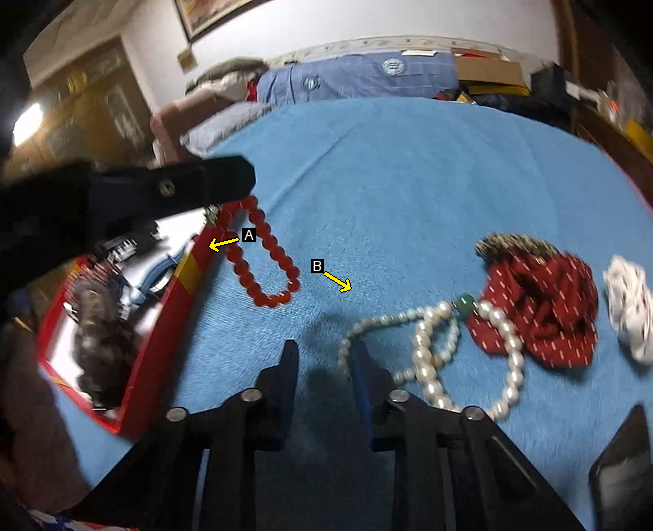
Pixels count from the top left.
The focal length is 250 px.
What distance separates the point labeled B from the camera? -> ~158 mm
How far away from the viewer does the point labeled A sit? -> ~199 mm
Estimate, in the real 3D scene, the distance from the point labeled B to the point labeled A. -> ~126 mm
